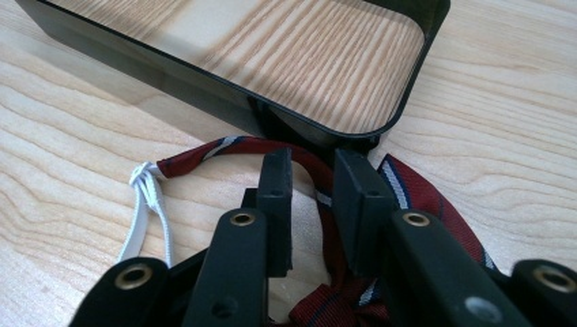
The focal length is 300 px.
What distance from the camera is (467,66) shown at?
0.151 m

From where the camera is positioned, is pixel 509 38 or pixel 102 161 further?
pixel 509 38

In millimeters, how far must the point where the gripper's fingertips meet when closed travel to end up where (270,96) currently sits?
45

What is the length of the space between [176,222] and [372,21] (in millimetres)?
136

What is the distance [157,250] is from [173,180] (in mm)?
28

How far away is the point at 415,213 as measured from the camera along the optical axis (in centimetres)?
7.1

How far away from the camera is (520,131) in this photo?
133mm

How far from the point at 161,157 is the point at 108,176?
2.3 cm

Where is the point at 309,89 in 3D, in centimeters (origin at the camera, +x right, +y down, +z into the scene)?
(1.0, -3.4, 13.4)

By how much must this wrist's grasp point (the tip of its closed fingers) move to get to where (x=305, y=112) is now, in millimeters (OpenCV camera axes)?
(-1, -29, 17)

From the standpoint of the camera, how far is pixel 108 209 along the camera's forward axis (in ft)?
0.389

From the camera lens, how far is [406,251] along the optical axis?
61 mm

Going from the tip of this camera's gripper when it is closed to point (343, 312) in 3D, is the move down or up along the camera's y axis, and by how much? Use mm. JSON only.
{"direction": "down", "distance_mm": 36}

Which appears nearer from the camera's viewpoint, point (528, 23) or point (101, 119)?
point (101, 119)

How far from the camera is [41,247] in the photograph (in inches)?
4.42

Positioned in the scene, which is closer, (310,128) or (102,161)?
(310,128)

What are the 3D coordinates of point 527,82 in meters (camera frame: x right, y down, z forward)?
(0.119, -0.040, 0.146)

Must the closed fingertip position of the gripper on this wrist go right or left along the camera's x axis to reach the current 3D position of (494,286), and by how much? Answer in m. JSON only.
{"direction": "right", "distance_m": 0.026}

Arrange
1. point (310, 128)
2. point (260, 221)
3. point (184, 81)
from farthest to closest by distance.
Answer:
1. point (184, 81)
2. point (310, 128)
3. point (260, 221)

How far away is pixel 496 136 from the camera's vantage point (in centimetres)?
13.2

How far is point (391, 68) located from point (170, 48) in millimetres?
108

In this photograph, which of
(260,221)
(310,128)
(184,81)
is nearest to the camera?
(260,221)

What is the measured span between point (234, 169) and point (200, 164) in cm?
1.5

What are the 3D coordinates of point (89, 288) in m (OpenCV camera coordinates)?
(-0.072, 0.045, 0.106)

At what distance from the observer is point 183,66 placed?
11.2cm

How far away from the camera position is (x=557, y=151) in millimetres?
129

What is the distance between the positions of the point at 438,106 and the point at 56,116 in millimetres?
181
